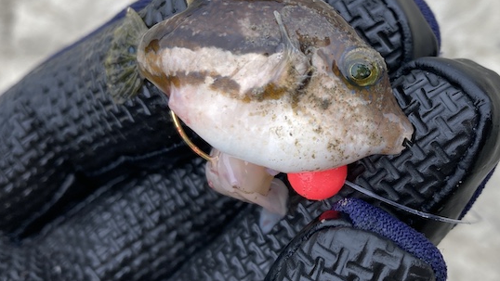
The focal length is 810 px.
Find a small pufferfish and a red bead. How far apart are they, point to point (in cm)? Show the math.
Small pufferfish: pixel (262, 87), depth ≈ 15.4 cm
Red bead: pixel (318, 183), depth ≈ 16.7 cm
Offset across the image ≈ 2.2 cm
Depth offset = 16.7 - 15.4 = 1.3 cm
Straight-line distance = √(offset across the image² + depth offset²) = √(2.2² + 1.3²) = 2.6 cm
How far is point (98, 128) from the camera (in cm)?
19.8
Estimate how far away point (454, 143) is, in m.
0.167
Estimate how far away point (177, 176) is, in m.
0.207
